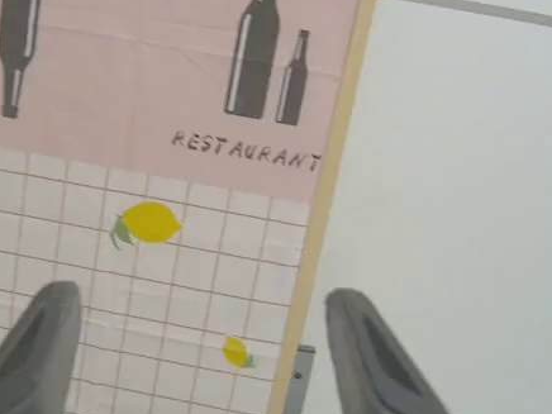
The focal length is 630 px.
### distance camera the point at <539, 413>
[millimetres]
1008 millimetres

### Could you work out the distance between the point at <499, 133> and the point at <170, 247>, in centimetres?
49.4 centimetres

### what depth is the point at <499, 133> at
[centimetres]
92.8 centimetres

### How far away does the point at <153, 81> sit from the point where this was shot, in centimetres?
71.7 centimetres

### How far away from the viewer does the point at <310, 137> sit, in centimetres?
73.4 centimetres

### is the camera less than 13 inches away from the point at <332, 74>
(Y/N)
N

